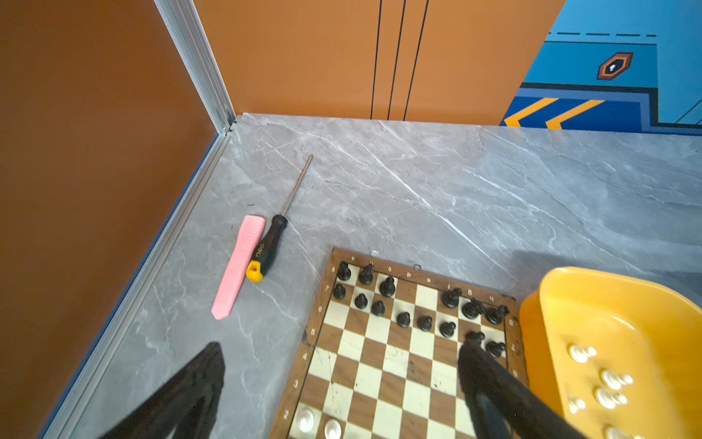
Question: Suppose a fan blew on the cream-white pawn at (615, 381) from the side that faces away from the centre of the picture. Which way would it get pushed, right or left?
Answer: left

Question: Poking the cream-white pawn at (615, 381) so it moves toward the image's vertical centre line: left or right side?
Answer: right

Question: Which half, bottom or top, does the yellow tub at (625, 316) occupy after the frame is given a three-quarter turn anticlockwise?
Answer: bottom

